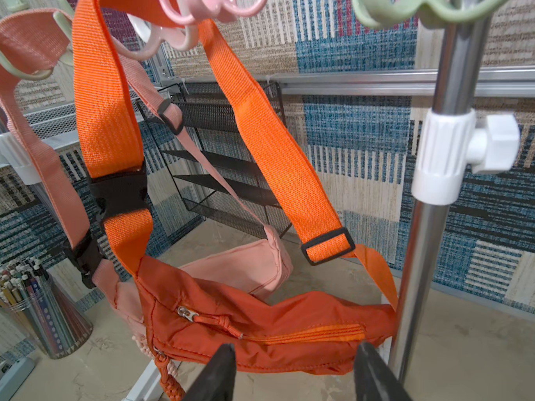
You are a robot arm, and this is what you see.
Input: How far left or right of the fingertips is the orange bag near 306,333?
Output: right by 0.010 meters
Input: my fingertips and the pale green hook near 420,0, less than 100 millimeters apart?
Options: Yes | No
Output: No
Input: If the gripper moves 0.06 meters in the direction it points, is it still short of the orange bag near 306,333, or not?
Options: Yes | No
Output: Yes
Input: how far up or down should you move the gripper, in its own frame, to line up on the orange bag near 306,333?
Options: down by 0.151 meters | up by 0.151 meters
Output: down by 0.151 meters
